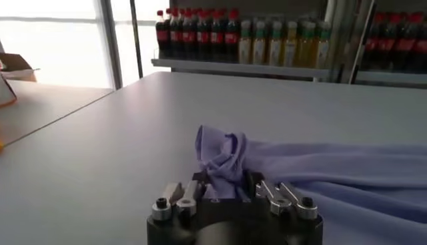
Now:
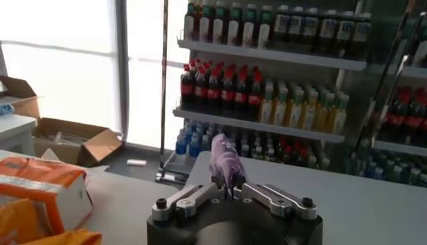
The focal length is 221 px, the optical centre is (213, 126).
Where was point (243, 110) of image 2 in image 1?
[221, 52]
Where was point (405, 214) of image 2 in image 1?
[354, 101]
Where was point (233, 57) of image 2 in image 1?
[211, 0]
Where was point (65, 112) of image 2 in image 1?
[62, 84]
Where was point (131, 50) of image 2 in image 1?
[116, 13]
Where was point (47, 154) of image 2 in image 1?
out of view
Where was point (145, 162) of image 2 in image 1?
hidden
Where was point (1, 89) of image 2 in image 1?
[1, 67]
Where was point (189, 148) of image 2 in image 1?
hidden
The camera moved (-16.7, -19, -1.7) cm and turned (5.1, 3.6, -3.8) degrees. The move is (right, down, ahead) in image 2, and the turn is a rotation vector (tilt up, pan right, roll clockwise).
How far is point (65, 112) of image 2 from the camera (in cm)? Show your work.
Match in image 1: (62, 84)
Lens distortion: small
Without the rotation = (62, 84) rotated by (-5.1, -3.6, 3.8) degrees = (46, 92)
Shift in y = 92 - 112 = -20 px
Pixels from centre = 92 - 126 = -34 px
Depth = (focal length × move down - pixels from centre × move ahead) / shift = (221 × (-19) - (-34) × (-1.7)) / (-20) = (-4199 - 57.8) / (-20) = -4256.8 / (-20) = 212.8 cm
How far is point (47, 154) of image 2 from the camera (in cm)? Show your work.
Match in image 1: out of view, so can't triangulate
Depth by eye ≈ 53.4 cm
